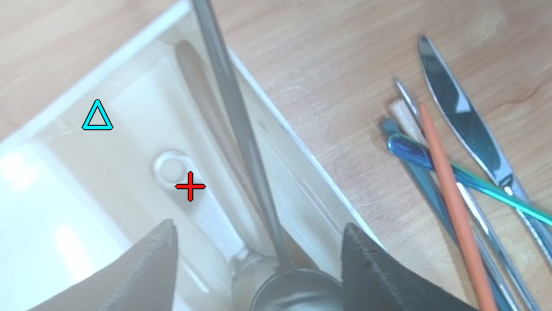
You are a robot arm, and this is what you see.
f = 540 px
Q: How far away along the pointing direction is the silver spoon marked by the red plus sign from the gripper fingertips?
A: 8.2 centimeters
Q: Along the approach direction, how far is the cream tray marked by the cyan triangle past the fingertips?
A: 10.1 centimeters
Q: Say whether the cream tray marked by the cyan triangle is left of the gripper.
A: Yes
